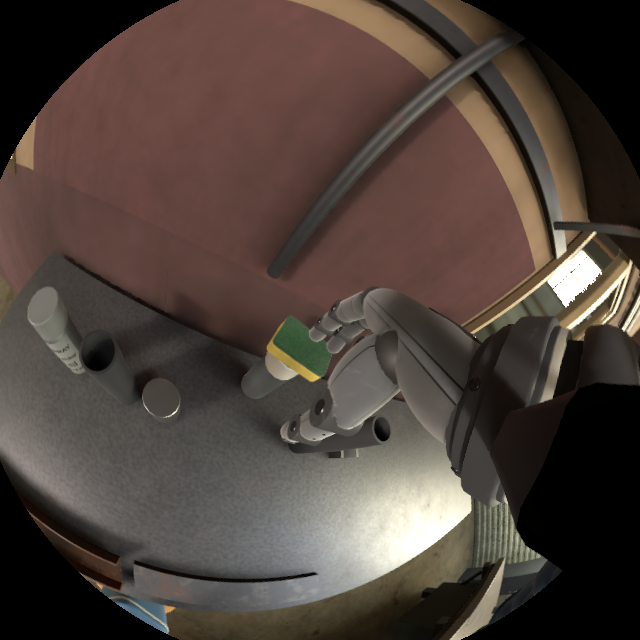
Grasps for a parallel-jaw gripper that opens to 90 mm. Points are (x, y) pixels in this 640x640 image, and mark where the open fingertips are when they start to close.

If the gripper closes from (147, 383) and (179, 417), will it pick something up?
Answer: No

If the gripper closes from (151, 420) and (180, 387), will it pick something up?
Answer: Yes

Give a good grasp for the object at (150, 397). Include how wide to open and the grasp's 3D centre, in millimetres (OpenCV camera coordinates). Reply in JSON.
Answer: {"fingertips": [[148, 416], [180, 389]], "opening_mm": 84, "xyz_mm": [-273, 145, 278]}

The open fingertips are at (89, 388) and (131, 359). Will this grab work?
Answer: Yes

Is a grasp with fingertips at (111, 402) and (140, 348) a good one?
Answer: No

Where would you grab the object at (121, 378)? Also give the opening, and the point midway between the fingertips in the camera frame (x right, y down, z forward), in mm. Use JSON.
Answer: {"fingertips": [[84, 379], [124, 342]], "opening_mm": 82, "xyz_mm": [-284, 53, 168]}

